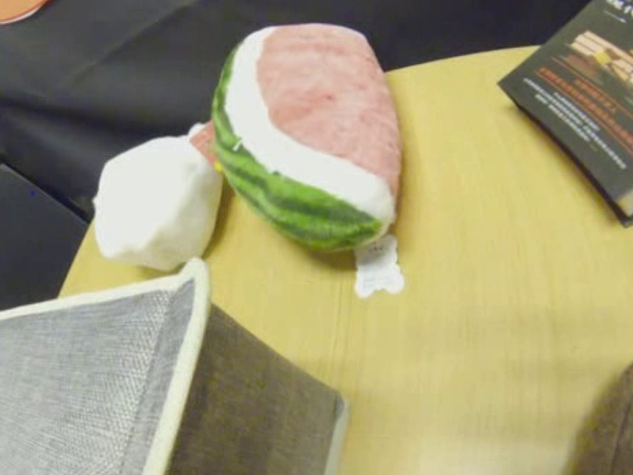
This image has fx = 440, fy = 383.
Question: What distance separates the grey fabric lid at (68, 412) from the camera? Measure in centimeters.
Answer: around 13.5 centimeters

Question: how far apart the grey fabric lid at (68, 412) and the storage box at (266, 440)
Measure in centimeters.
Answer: around 8.9 centimeters

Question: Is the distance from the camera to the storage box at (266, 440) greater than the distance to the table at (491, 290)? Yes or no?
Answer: no

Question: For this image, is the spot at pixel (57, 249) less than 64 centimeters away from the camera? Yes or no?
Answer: no

